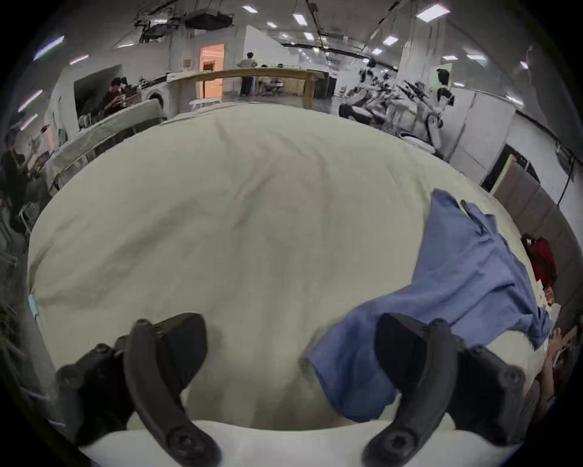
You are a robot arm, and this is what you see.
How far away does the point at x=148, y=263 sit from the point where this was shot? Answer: Depth: 116 mm.
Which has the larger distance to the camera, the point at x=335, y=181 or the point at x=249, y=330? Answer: The more distant is the point at x=335, y=181.
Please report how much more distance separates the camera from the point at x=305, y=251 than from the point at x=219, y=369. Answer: Close to 67 mm.
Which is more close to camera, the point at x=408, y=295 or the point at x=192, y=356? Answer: The point at x=192, y=356 is in front.
